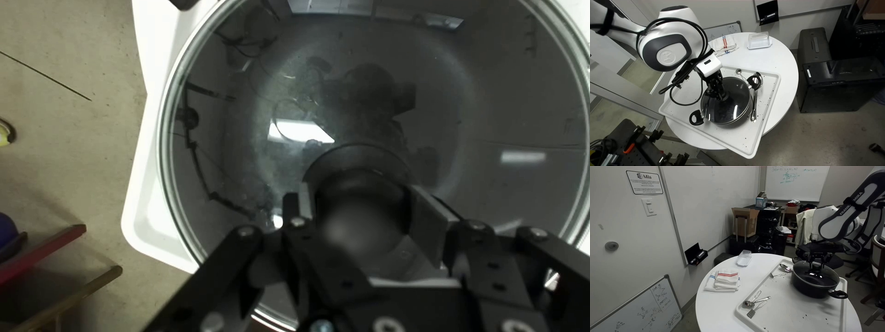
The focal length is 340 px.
Determine whether the point at <159, 239> or the point at <23, 226> is closer to the camera. The point at <159, 239>.
Give the depth of the point at <118, 294> relative to the camera. (in centimetres) Around 144.8 centimetres.
Estimate the real-world distance between the point at <106, 82> and the point at <252, 307>. (in centimetres) Around 126.5 centimetres.
